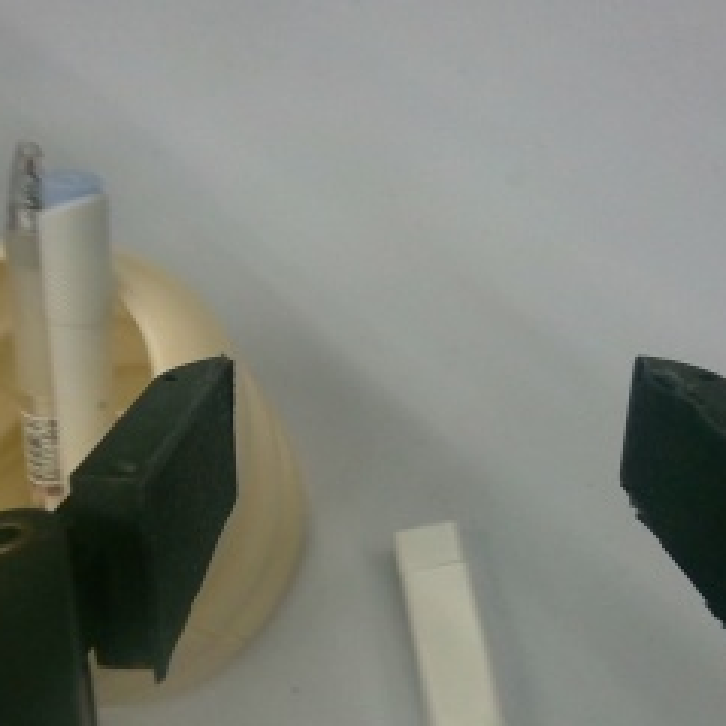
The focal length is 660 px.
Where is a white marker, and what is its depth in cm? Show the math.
Location: (452, 618)
Edges: (412, 635), (480, 621)
Apparent size = sqrt((480 - 412)^2 + (635 - 621)^2) = 69 px
Physical size ≈ 1.9 cm
Depth = focal length * physical size / apparent size = 660 * 1.9 / 69 = 18.2 cm
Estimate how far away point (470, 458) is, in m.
0.213
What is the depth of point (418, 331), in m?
0.234
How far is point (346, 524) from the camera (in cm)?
20.8
